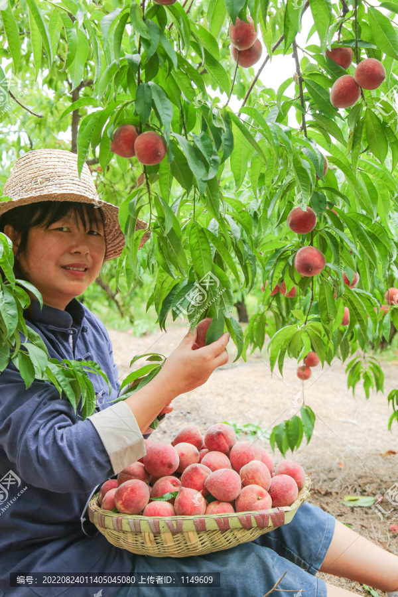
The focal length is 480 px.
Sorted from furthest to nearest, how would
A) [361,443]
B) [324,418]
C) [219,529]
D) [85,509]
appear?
[324,418] > [361,443] > [85,509] > [219,529]

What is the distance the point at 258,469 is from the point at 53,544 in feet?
1.54

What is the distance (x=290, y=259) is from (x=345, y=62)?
43 centimetres

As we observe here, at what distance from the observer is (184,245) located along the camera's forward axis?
1.06 meters

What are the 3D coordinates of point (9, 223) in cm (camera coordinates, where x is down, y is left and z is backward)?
(-20, 49, -126)

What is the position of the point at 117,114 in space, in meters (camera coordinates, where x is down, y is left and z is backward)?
(-0.28, 0.12, -0.73)

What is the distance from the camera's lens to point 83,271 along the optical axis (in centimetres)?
121

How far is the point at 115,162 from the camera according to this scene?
2.61 meters

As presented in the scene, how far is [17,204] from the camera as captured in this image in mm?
1188

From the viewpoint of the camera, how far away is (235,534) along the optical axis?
37.2 inches

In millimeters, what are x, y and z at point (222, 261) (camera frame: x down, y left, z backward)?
(-81, -51, -1046)

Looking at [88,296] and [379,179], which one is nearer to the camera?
[379,179]

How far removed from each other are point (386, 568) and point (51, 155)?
52.4 inches

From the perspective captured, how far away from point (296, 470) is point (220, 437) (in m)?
0.20

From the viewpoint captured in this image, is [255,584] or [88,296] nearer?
[255,584]

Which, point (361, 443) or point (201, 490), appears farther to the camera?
point (361, 443)

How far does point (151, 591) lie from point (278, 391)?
3.08m

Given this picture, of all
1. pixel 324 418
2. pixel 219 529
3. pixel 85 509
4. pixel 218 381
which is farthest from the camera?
pixel 218 381

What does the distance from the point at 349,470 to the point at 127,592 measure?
170cm

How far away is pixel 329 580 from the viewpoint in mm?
1572

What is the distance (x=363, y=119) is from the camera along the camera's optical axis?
0.93 meters

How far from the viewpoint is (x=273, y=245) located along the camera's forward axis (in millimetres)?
1348

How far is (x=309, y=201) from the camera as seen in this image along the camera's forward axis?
0.99 m
